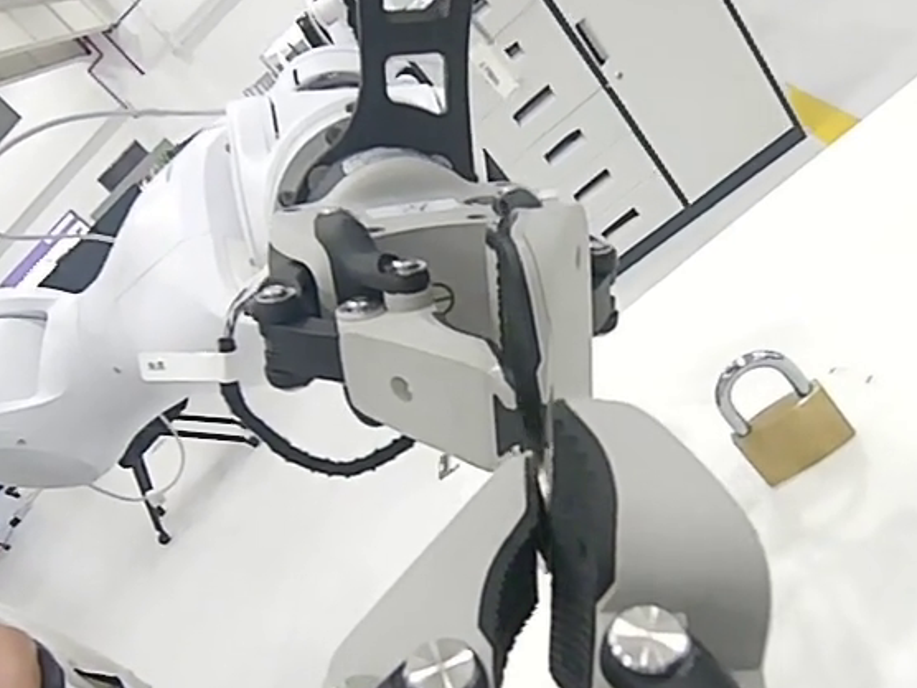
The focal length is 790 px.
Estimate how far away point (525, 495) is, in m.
0.115
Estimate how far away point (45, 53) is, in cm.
561.6
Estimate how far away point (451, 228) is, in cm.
19.0
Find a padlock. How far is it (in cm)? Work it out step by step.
Pixel: (799, 431)
Endpoints: (736, 442), (815, 385)
Apparent size = √((815 - 736)² + (442 - 385)²) = 97 px
Actual size ≈ 4.0 cm
Distance from the camera = focal length × actual size / apparent size = 790 × 4.0 / 97 = 32.6 cm
